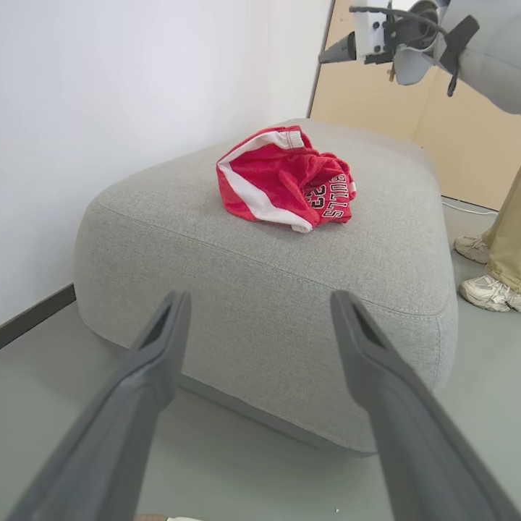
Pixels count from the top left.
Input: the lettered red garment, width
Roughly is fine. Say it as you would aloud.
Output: one hundred seventy-six millimetres
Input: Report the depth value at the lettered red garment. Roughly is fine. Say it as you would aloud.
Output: four hundred fifty-nine millimetres
